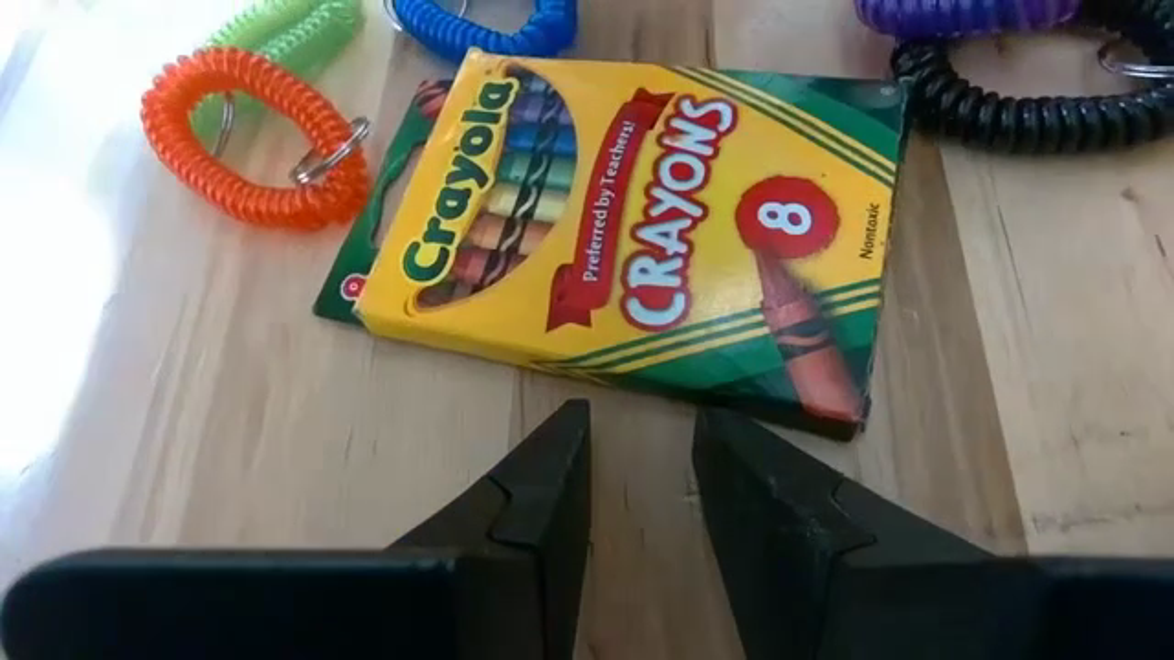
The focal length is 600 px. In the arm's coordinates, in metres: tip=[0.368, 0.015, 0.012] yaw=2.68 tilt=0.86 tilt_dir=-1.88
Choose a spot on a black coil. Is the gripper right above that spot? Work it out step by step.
Black coil: pixel (1018, 109)
Going straight down, the gripper lands at: (647, 443)
Gap right in the picture ≈ 0.078 m
Gap up in the picture ≈ 0.059 m
Picture right, in the arm's axes = (cos(yaw), sin(yaw)) = (cos(2.68), sin(2.68)) = (-0.895, 0.445)
Picture up, in the arm's axes = (-sin(yaw), cos(yaw)) = (-0.445, -0.895)
Move = gap right · picture right + gap up · picture up = 0.078 · (-0.895, 0.445) + 0.059 · (-0.445, -0.895) = (-0.096, -0.018) m
Goal = tip + move = (0.368, 0.015) + (-0.096, -0.018) = (0.272, -0.003) m
Distance to move = √((-0.096)² + (-0.018)²) = 0.098 m
Lined up (within 0.02 m)? 0.098 ≥ 0.02, so no
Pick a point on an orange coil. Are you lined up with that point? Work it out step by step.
Orange coil: pixel (248, 136)
Going straight down, the gripper lands at: (647, 443)
Gap right in the picture ≈ -0.104 m
Gap up in the picture ≈ 0.089 m
Picture right, in the arm's axes = (cos(yaw), sin(yaw)) = (cos(2.68), sin(2.68)) = (-0.895, 0.445)
Picture up, in the arm's axes = (-sin(yaw), cos(yaw)) = (-0.445, -0.895)
Move = gap right · picture right + gap up · picture up = -0.104 · (-0.895, 0.445) + 0.089 · (-0.445, -0.895) = (0.053, -0.126) m
Goal = tip + move = (0.368, 0.015) + (0.053, -0.126) = (0.421, -0.111) m
Distance to move = √(0.053² + (-0.126)²) = 0.137 m
Lined up (within 0.02 m)? 0.137 ≥ 0.02, so no
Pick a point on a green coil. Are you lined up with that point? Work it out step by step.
Green coil: pixel (296, 28)
Going straight down, the gripper lands at: (647, 443)
Gap right in the picture ≈ -0.092 m
Gap up in the picture ≈ 0.120 m
Picture right, in the arm's axes = (cos(yaw), sin(yaw)) = (cos(2.68), sin(2.68)) = (-0.895, 0.445)
Picture up, in the arm's axes = (-sin(yaw), cos(yaw)) = (-0.445, -0.895)
Move = gap right · picture right + gap up · picture up = -0.092 · (-0.895, 0.445) + 0.120 · (-0.445, -0.895) = (0.029, -0.148) m
Goal = tip + move = (0.368, 0.015) + (0.029, -0.148) = (0.397, -0.133) m
Distance to move = √(0.029² + (-0.148)²) = 0.151 m
Lined up (within 0.02 m)? 0.151 ≥ 0.02, so no
